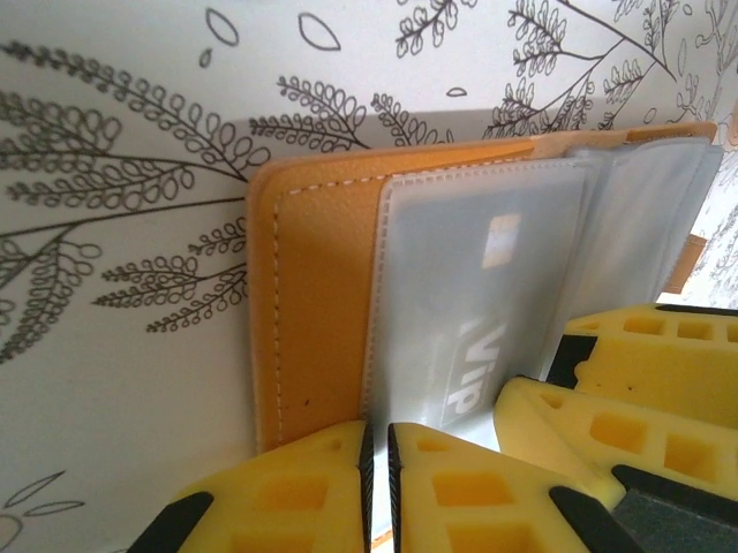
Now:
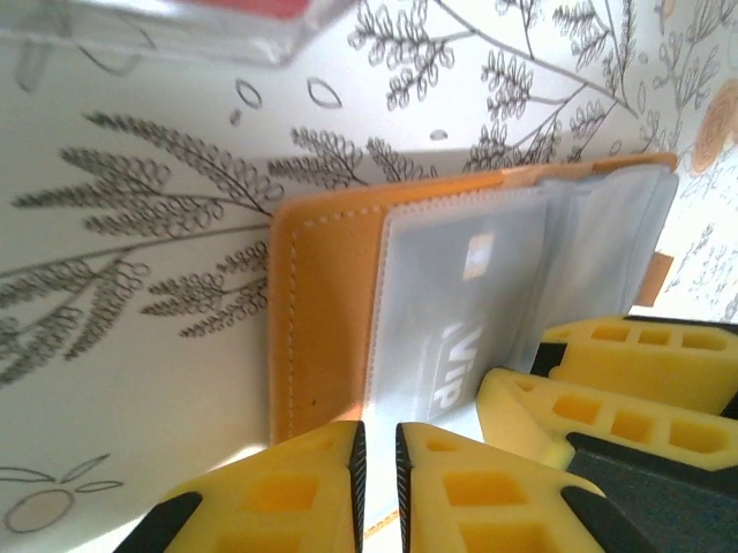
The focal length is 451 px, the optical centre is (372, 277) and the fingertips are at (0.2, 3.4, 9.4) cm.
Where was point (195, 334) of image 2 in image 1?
[165, 329]
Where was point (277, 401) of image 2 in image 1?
[263, 401]
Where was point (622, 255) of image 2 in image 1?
[658, 238]
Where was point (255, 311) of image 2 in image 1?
[238, 300]
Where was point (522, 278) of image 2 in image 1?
[553, 267]
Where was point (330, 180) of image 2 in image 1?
[327, 142]
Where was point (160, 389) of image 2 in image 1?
[124, 395]
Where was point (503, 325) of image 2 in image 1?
[529, 323]
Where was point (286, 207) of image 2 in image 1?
[265, 171]
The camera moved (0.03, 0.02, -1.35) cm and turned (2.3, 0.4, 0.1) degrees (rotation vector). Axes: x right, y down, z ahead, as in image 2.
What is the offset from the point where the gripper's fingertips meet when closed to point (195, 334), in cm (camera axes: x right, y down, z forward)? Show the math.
Same point in image 1: (165, 329)
Lens distortion: small
With the camera's turn undone = (165, 329) rotated by (-2.3, -0.4, -0.1) degrees = (160, 348)
Disparity in x = 160 - 195 = -35 px
Pixels from centre = 160 - 372 = -212 px
Depth = (focal length * move right - pixels from centre * move ahead) / disparity = (451 * 0.03 - (-212) * (-1.35)) / (-35) = (13.53 - 286.2) / (-35) = -272.67 / (-35) = 7.8 cm
Right of the camera = (x - centre x) * depth / focal length = (195 - 372) * 7.8 / 451 = -3.1 cm
Down from the camera = (y - centre y) * depth / focal length = (334 - 277) * 7.8 / 451 = 1.0 cm
Offset = (right, down, depth) - fingertips = (-3.1, 1.0, 7.8) - (0.2, 3.4, 9.4) = (-3.3, -2.4, -1.6) cm
Would closing now pinch that exact spot? no
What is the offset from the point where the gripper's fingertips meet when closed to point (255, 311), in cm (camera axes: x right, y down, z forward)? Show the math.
Same point in image 1: (238, 300)
Lens distortion: small
With the camera's turn undone = (238, 300) rotated by (-2.3, -0.4, -0.1) degrees = (234, 319)
Disparity in x = 234 - 255 = -21 px
Pixels from centre = 234 - 372 = -138 px
Depth = (focal length * move right - pixels from centre * move ahead) / disparity = (451 * 0.03 - (-138) * (-1.35)) / (-21) = (13.53 - 186.3) / (-21) = -172.77 / (-21) = 8.2 cm
Right of the camera = (x - centre x) * depth / focal length = (255 - 372) * 8.2 / 451 = -2.1 cm
Down from the camera = (y - centre y) * depth / focal length = (311 - 277) * 8.2 / 451 = 0.6 cm
Offset = (right, down, depth) - fingertips = (-2.1, 0.6, 8.2) - (0.2, 3.4, 9.4) = (-2.3, -2.8, -1.2) cm
Would closing now pinch that exact spot? no
